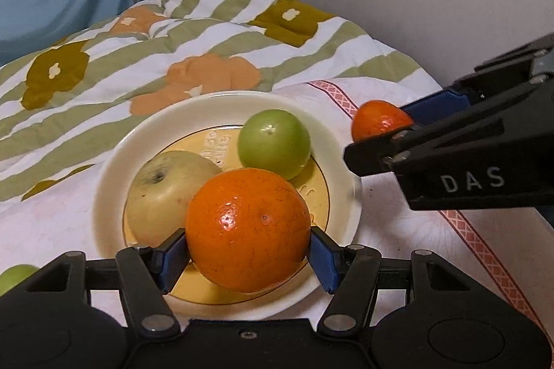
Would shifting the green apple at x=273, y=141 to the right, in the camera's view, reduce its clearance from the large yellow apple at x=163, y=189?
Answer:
no
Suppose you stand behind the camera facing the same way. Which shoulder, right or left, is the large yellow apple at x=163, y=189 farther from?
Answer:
right
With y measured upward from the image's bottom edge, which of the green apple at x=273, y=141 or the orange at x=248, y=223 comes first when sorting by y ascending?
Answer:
the orange
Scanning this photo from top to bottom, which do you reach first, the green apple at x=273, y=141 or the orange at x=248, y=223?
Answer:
the green apple
